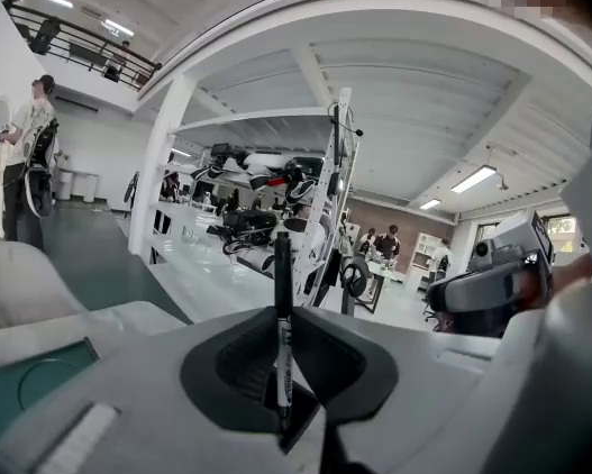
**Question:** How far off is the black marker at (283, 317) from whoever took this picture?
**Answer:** ~4.2 in.

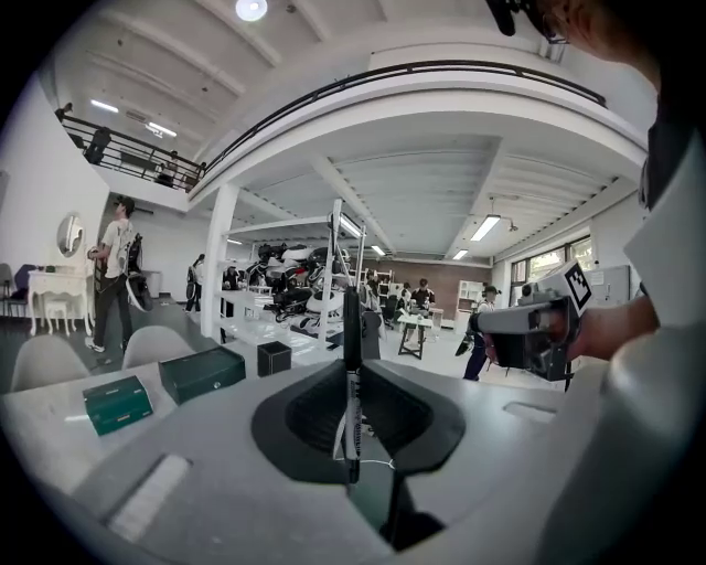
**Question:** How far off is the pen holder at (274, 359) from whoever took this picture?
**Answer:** ~19.5 in.

